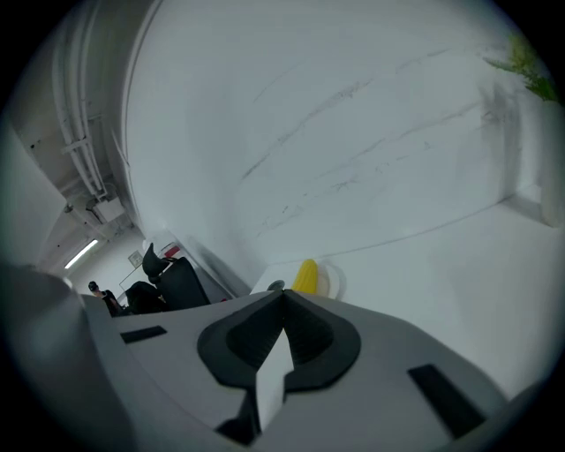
The estimated depth of the plate at pixel [328, 283] from the camera is 29 centimeters.
The depth of pixel [256, 124] is 26 centimeters.
Measured in 3D, the distance from pixel [233, 241] to the plate at pixel [328, 283] is 44 centimeters.
